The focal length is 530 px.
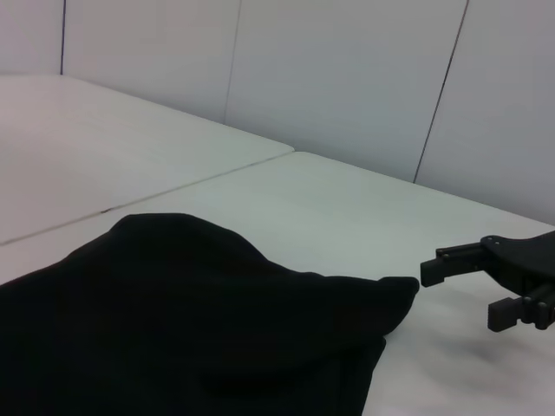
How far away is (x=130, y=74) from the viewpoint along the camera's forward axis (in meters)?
1.01

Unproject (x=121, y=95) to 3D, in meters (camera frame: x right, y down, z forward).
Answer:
(-0.286, -0.220, 1.016)

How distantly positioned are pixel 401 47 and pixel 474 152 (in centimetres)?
18.7

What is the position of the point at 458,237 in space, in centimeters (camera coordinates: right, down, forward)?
(21.9, 3.2, 62.3)

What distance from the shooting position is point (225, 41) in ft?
2.97

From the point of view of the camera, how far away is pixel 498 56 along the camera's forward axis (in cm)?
72.8

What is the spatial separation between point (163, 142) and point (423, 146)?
390 millimetres

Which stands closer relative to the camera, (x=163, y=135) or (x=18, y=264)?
(x=18, y=264)

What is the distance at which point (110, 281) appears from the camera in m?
0.37

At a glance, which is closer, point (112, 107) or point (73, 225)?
point (73, 225)

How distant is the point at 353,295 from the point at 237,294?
0.09 meters

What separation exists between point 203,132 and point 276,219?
35.1 cm

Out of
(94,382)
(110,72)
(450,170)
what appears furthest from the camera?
(110,72)

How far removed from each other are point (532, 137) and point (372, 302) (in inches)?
18.09

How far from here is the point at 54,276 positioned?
36.7 centimetres

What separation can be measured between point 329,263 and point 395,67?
1.365 ft

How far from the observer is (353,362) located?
35.1 cm

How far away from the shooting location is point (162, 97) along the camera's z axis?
994 mm

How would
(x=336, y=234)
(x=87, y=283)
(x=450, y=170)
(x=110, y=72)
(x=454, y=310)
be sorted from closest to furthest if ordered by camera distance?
(x=87, y=283), (x=454, y=310), (x=336, y=234), (x=450, y=170), (x=110, y=72)

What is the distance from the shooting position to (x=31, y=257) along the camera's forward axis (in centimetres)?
41.2

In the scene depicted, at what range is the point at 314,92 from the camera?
2.816 ft

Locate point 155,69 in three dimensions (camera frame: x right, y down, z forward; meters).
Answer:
(-0.215, -0.262, 0.985)

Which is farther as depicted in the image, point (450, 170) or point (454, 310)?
point (450, 170)
